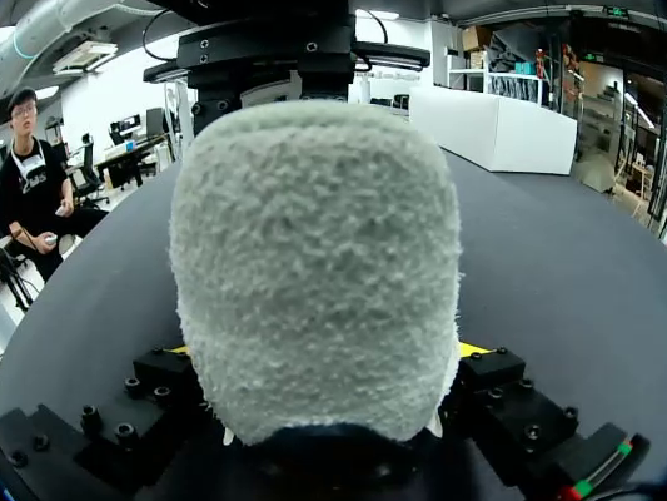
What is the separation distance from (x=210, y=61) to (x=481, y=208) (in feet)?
0.989

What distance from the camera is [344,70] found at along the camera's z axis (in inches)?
3.49

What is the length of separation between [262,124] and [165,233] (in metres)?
0.277

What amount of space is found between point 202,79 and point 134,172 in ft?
6.228

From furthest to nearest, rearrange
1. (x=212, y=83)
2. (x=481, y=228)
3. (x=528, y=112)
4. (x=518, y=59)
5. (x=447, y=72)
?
(x=447, y=72) → (x=518, y=59) → (x=528, y=112) → (x=481, y=228) → (x=212, y=83)

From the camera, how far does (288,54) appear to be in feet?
0.275

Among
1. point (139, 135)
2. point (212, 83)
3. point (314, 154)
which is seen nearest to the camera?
point (314, 154)

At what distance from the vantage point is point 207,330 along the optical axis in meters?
0.053

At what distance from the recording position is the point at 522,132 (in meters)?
0.358

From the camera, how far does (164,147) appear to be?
5.969 ft

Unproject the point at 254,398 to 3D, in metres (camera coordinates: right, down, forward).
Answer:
(-0.018, 0.035, 0.053)

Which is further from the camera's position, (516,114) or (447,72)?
(447,72)

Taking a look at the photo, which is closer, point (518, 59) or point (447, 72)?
point (518, 59)

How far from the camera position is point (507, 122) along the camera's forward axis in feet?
1.132

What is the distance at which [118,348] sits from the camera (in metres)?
0.125

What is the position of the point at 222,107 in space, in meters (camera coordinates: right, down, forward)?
(-0.052, -0.067, 0.102)

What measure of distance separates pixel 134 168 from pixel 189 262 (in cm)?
195.6

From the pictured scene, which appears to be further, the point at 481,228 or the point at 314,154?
the point at 481,228

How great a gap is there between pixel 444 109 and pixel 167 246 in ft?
1.906

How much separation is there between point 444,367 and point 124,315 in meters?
0.211

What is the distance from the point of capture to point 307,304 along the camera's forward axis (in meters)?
0.048

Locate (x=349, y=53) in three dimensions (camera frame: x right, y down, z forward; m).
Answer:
(0.007, -0.078, 0.083)

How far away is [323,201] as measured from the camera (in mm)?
44
